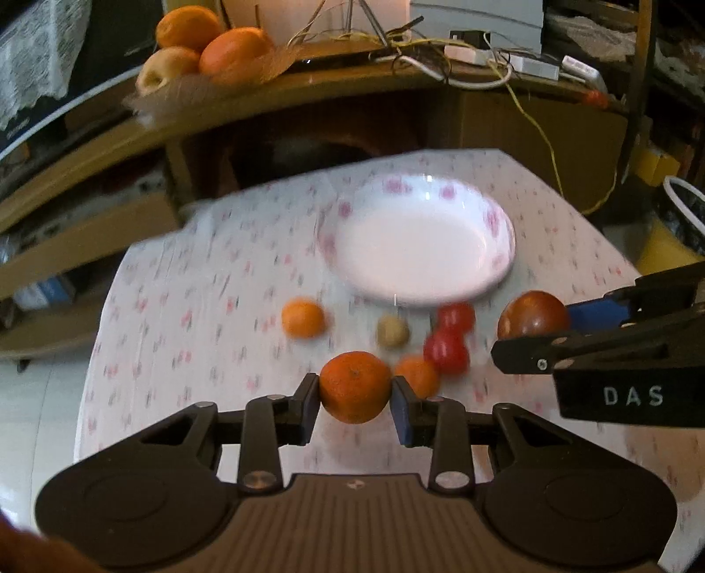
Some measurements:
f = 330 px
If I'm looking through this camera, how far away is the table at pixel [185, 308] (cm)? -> Somewhere near 28 centimeters.
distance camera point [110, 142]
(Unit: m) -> Point [110, 142] sits about 0.30 meters away.
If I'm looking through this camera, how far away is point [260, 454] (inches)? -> Estimated at 3 inches.
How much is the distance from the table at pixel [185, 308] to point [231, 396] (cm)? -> It's about 11 centimeters.
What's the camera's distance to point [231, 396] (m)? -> Point [231, 396] sits about 0.22 meters away.
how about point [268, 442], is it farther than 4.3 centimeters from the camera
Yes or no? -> Yes
